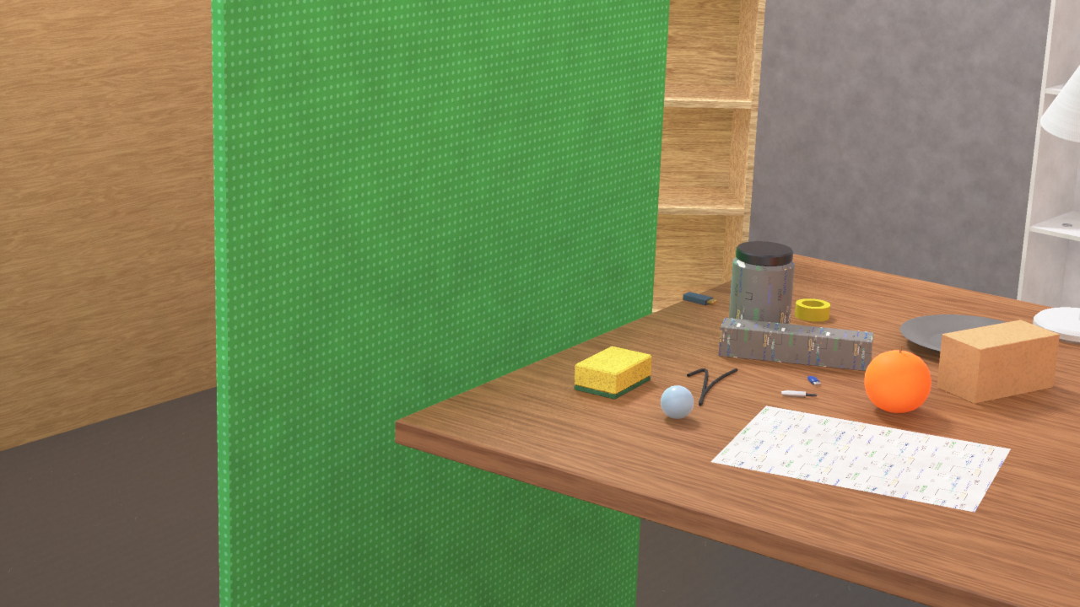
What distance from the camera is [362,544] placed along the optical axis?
266.2 centimetres

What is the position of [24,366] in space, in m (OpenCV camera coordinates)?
(-1.203, 0.147, 4.422)

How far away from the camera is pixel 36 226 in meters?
4.363

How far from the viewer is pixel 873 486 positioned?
2.083m

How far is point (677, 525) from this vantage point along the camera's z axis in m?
2.024

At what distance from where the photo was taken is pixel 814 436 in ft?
7.307

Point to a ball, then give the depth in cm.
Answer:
(677,402), 224.4 cm

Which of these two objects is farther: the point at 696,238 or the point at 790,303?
the point at 696,238

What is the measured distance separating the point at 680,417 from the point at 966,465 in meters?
0.337

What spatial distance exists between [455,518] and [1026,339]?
0.912 m

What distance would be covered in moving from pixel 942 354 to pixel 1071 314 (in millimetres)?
378

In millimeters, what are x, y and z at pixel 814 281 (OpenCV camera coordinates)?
(414, -34, 2862)

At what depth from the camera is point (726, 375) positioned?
2420mm

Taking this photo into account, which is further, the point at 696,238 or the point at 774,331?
the point at 696,238

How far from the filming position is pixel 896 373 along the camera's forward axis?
2.277m

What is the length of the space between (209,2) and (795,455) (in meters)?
2.828

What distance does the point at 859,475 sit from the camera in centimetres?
211.3

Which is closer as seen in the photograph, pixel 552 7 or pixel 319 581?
pixel 319 581
